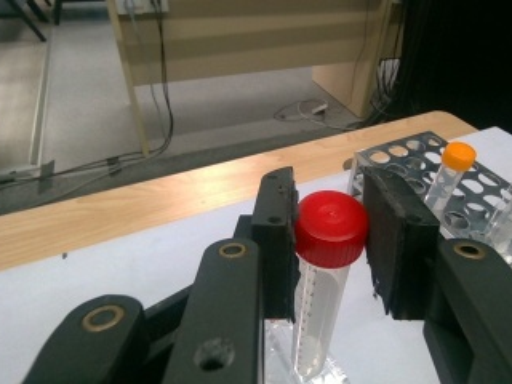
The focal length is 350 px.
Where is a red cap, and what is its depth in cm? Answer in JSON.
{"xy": [332, 224], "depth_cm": 8.9}
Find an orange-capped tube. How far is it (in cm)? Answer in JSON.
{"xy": [458, 156], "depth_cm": 24.0}
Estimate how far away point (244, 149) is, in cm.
168.0
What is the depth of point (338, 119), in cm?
197.0
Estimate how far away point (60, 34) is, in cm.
279.0
